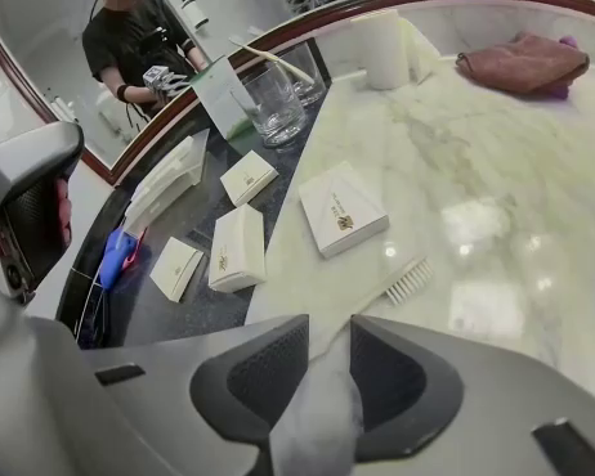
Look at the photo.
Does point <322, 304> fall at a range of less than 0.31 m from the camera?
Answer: yes
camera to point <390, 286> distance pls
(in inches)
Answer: 4.2 in
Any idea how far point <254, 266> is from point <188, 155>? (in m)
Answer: 0.311 m
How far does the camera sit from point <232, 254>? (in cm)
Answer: 15.0 cm
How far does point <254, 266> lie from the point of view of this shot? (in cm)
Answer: 15.0 cm
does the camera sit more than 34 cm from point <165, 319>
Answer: no
